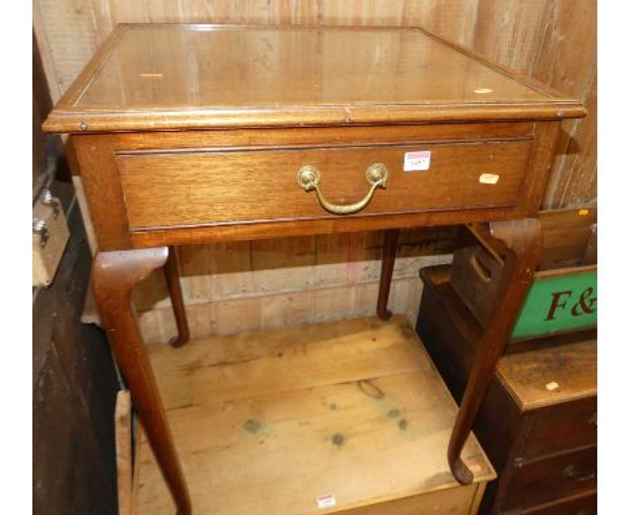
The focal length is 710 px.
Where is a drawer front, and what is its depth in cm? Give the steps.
Location: (339, 181)
Edge pixels: (124, 189), (525, 173)
Size in pixels = √((525 - 124)² + (189 - 173)²) = 401 px
True size ≈ 44.4 cm
Depth = focal length · true size / size in pixels = 710 · 44.4 / 401 = 78.6 cm
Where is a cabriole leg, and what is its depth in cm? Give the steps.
Location: (496, 329)
Edge pixels: (453, 475), (529, 219)
Size in pixels = √((529 - 453)² + (475 - 219)²) = 267 px
True size ≈ 35.3 cm
Depth = focal length · true size / size in pixels = 710 · 35.3 / 267 = 93.9 cm
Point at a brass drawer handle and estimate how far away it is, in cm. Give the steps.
Location: (371, 177)
Edge pixels: (302, 188), (384, 186)
Size in pixels = √((384 - 302)² + (188 - 186)²) = 82 px
True size ≈ 9.1 cm
Depth = focal length · true size / size in pixels = 710 · 9.1 / 82 = 78.8 cm
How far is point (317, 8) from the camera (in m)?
1.104
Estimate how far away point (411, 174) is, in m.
0.808
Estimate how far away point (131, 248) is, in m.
0.781
